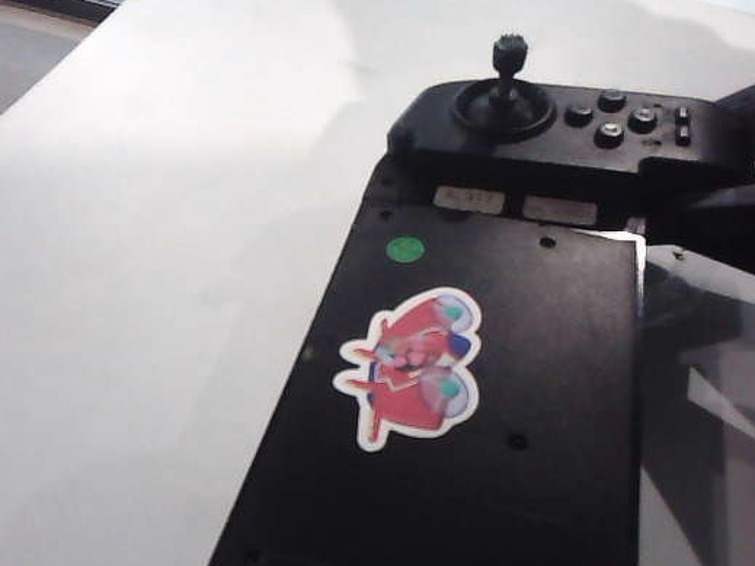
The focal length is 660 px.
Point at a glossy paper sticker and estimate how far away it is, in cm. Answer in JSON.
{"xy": [410, 383], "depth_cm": 15.4}
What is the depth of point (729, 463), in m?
0.185
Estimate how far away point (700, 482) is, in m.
0.181
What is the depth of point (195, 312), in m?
0.199
